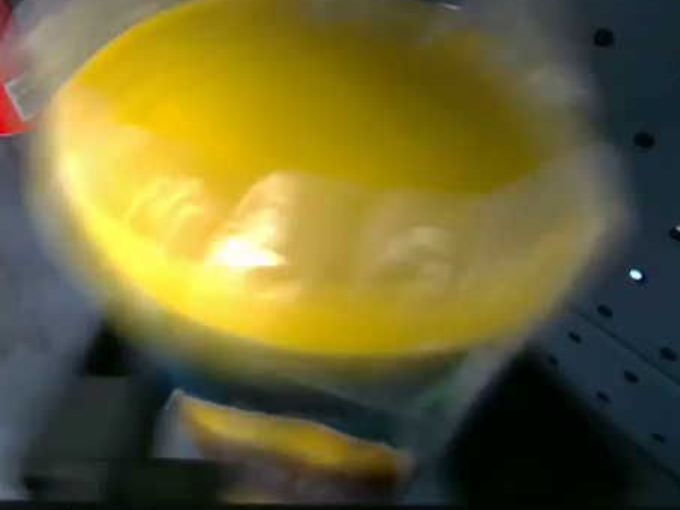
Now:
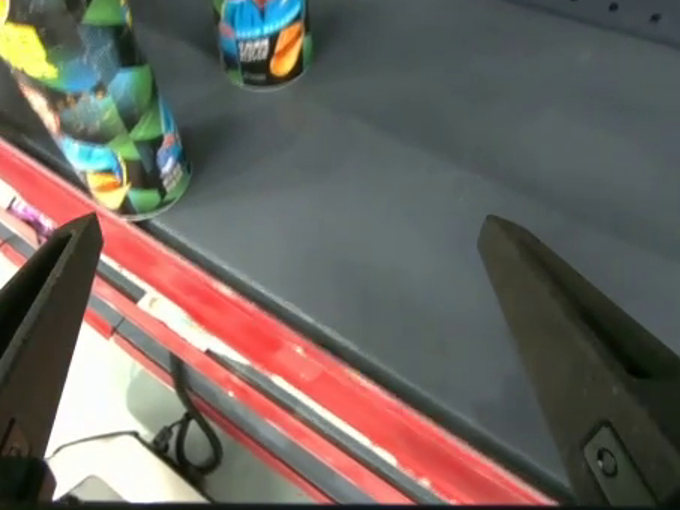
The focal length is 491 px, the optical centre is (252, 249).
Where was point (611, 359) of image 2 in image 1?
on the gripper
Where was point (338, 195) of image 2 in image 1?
out of view
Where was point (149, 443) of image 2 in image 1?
out of view
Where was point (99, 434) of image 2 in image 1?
out of view
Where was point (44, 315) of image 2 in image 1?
on the gripper
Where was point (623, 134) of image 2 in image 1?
out of view
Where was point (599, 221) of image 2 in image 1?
out of view
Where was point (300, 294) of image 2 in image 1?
out of view
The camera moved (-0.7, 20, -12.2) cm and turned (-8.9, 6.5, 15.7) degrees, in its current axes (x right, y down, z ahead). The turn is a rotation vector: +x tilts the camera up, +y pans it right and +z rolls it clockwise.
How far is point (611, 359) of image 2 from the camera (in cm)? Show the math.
In image 1: it moves with the camera, so can't triangulate
Estimated depth ~ 7.6 cm
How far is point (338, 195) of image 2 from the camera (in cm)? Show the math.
In image 1: out of view, so can't triangulate
Estimated depth ~ 29.0 cm
